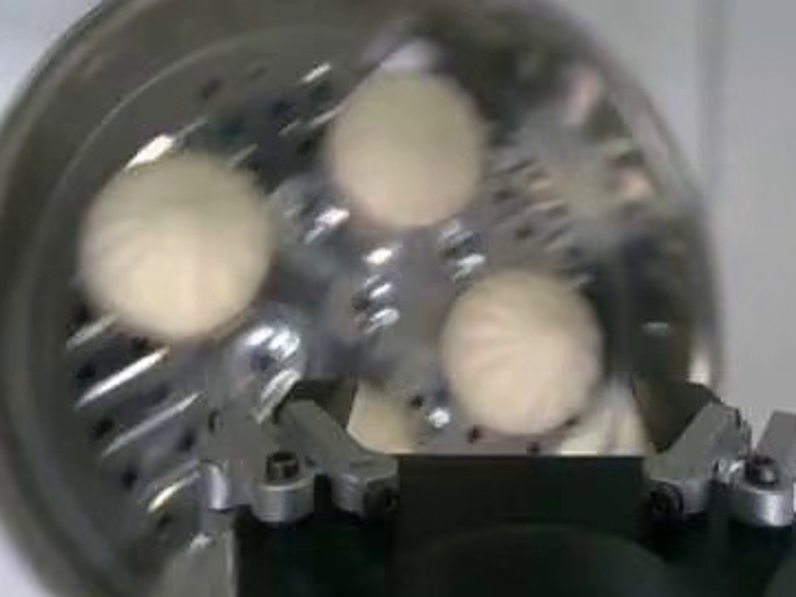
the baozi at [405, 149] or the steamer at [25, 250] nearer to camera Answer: Depth-wise, of the baozi at [405, 149] and the steamer at [25, 250], the nearer is the steamer.
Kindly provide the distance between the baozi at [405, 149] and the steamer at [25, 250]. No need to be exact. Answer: The estimated distance from the steamer at [25, 250] to the baozi at [405, 149] is 16 centimeters.
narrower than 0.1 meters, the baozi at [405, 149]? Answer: Yep
